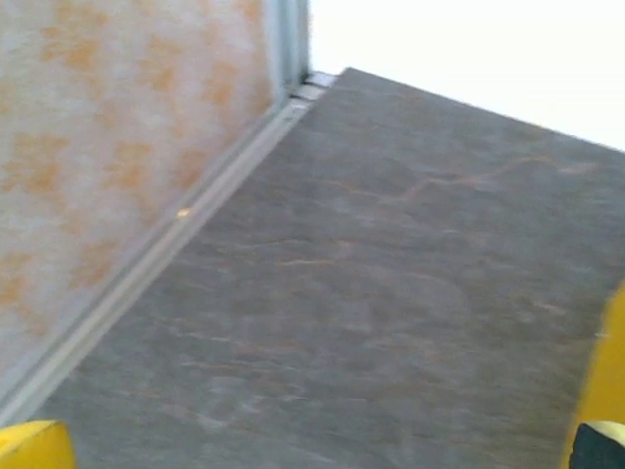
1. depth of point (503, 417)
Use centimeters.
The depth is 34.1 cm.
2. What depth does the camera see point (117, 101) at (centimeters)?
Around 42.0 cm.
3. Let me know the depth of point (480, 265). Use centimeters.
The camera is 42.2 cm from point (480, 265).
4. Which is farther out, point (250, 377) or point (511, 86)?
The more distant is point (511, 86).
5. For point (577, 170) and point (354, 365), which is farther from the camera?
I think point (577, 170).
